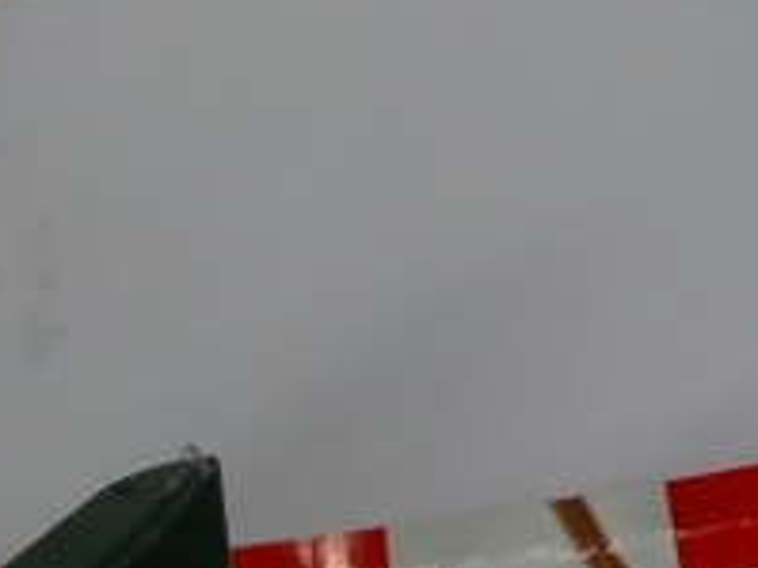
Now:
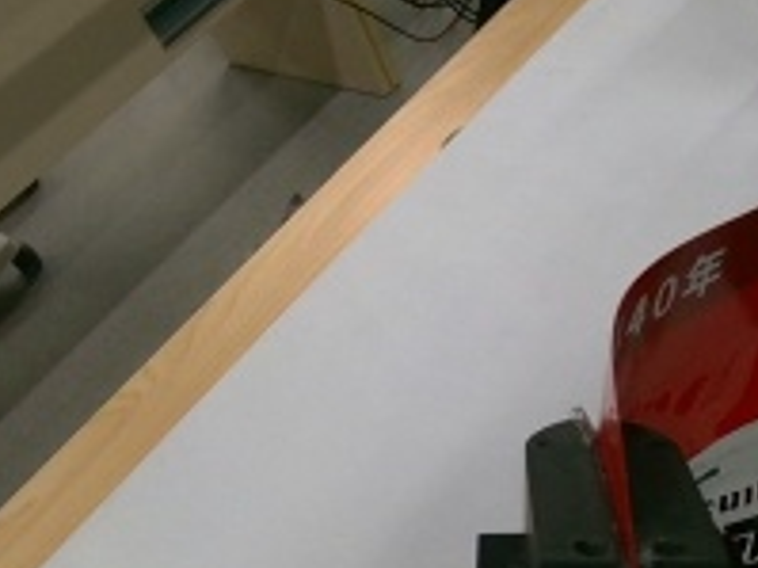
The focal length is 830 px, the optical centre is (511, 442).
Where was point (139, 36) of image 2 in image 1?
out of view
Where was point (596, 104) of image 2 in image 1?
out of view
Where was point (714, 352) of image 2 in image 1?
moved
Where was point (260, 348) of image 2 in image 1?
out of view
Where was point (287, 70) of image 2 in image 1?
out of view
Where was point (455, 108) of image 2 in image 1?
out of view
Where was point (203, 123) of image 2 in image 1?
out of view
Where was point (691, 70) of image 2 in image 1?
out of view
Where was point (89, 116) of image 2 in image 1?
out of view
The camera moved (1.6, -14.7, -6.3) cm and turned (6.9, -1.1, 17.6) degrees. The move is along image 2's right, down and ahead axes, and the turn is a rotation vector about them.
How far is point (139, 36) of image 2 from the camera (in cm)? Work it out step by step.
In image 1: out of view, so can't triangulate
Estimated depth: about 133.6 cm
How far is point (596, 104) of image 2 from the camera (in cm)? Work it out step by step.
In image 1: out of view, so can't triangulate
Estimated depth: about 48.1 cm
